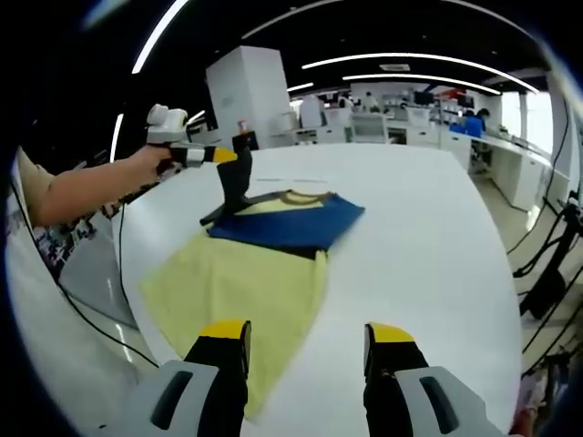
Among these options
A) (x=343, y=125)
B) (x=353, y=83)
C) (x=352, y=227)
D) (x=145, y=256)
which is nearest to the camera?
(x=352, y=227)

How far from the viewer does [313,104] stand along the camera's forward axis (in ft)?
7.29

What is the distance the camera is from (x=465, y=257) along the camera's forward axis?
0.649 feet

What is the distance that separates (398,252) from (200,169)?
1.46 meters

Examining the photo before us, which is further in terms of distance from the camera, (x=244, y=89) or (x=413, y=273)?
(x=244, y=89)

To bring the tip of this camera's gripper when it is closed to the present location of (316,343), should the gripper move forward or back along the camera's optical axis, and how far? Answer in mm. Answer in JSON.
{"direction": "forward", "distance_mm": 44}

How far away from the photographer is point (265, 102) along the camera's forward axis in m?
2.85

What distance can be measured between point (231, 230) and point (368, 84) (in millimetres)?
6326

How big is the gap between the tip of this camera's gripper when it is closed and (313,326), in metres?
0.08

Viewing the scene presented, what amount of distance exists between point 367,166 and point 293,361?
0.59m

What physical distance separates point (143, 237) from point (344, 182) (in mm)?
679

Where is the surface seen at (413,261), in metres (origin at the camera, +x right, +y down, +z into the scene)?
(0.149, 0.039, 0.223)

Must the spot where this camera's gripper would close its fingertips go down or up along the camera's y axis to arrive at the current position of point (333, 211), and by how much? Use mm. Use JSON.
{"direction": "up", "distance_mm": 95}

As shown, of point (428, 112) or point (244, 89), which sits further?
point (244, 89)

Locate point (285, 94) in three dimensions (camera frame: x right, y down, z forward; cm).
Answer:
(-29.4, -279.3, 318.1)

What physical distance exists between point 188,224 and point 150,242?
0.14m

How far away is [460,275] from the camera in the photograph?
0.592 feet

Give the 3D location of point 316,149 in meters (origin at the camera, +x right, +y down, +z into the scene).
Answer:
(0.084, -0.424, 0.929)

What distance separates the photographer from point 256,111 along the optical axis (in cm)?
273.7

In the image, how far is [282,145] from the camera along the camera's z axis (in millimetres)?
3122

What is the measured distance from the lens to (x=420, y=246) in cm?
24.0

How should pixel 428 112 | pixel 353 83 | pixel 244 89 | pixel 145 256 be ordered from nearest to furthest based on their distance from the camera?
pixel 145 256 < pixel 428 112 < pixel 244 89 < pixel 353 83

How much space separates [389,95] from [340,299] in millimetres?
6306

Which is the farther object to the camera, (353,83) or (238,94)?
(353,83)

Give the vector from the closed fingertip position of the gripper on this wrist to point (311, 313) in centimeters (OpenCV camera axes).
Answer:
(0.1, 3.5, 7.3)

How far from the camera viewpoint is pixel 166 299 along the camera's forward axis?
10.06 inches

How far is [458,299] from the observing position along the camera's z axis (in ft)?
0.52
